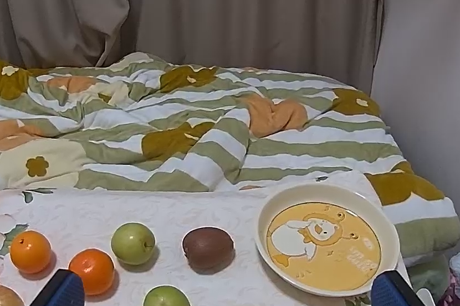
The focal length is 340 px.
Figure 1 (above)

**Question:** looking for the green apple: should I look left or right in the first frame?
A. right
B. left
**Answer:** B

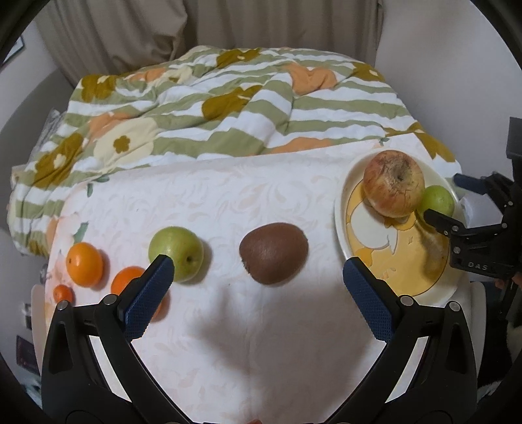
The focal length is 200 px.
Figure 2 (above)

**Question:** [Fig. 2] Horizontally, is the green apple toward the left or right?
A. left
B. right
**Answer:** A

